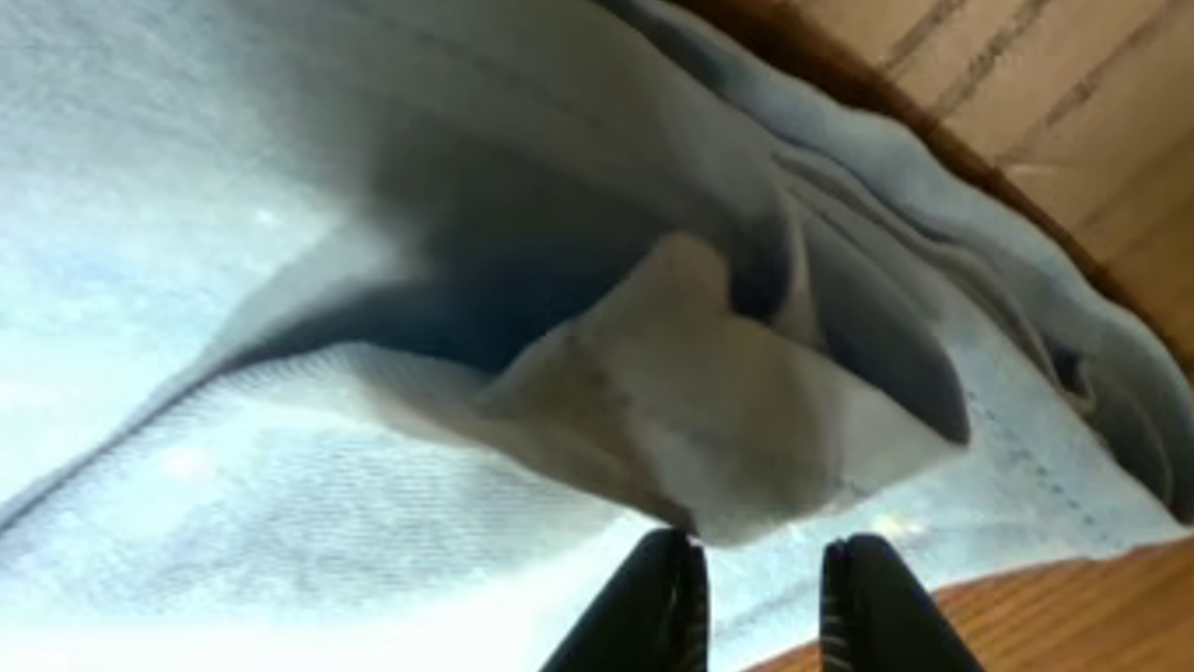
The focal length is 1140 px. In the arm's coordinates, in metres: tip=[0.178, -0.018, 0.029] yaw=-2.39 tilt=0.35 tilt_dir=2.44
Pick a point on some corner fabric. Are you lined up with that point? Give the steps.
Corner fabric: pixel (267, 267)
Spot straight below the gripper: (750, 365)
Offset right in the picture ≈ -0.049 m
Offset up in the picture ≈ 0.005 m
Picture right, in the arm's axes = (cos(yaw), sin(yaw)) = (cos(-2.39), sin(-2.39)) = (-0.731, -0.683)
Picture up, in the arm's axes = (-sin(yaw), cos(yaw)) = (0.683, -0.731)
Move = offset right × picture right + offset up × picture up = -0.049 × (-0.731, -0.683) + 0.005 × (0.683, -0.731) = (0.039, 0.030) m
New position = tip + move = (0.178, -0.018) + (0.039, 0.030) = (0.217, 0.012) m
Length of the move = √(0.039² + 0.030²) = 0.049 m
Lined up (within 0.02 m)? 0.049 ≥ 0.02, so no
